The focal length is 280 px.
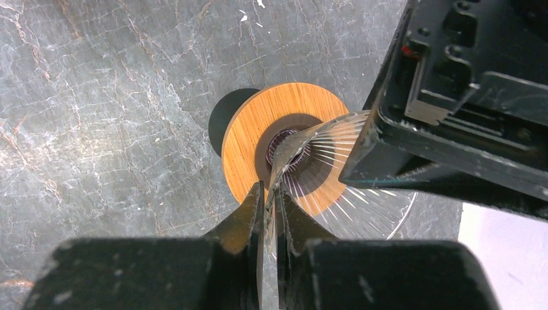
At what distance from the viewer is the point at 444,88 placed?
2.76 inches

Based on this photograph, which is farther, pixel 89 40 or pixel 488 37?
pixel 89 40

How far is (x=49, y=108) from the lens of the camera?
258 millimetres

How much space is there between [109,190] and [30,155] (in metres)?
0.074

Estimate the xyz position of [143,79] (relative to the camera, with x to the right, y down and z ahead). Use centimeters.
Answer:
(-12.9, -7.6, 27.8)

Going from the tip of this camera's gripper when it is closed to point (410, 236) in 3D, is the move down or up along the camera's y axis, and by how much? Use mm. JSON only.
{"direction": "down", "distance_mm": 117}

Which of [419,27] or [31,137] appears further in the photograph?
[31,137]

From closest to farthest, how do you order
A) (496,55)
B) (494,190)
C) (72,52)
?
(496,55), (494,190), (72,52)

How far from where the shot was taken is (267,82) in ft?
1.053

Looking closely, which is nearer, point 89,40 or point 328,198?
point 328,198

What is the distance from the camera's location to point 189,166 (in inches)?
12.38

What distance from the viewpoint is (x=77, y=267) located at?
3.1 cm

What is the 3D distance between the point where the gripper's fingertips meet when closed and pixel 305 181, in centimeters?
5.3

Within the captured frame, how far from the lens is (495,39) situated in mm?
71

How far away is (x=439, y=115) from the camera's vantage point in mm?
73

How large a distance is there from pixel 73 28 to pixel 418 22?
11.37 inches

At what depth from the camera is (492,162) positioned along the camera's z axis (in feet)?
0.243

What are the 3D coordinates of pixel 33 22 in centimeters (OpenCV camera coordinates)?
(-20.6, -11.5, 24.0)

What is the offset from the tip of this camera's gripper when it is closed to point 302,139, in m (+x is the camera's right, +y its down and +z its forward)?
(0.021, -0.027, 0.027)

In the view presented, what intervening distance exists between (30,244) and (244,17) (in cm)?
32.0

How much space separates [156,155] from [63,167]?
0.086m

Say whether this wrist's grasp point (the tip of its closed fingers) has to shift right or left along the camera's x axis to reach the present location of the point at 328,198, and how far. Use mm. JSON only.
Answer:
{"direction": "right", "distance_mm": 40}

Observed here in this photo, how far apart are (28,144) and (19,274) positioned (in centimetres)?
13.7

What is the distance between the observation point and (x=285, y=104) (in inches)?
7.17

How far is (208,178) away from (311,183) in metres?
0.164

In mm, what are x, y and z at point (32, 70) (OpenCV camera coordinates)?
(-214, -76, 247)

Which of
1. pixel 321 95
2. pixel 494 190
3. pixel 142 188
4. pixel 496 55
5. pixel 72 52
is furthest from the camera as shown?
pixel 142 188
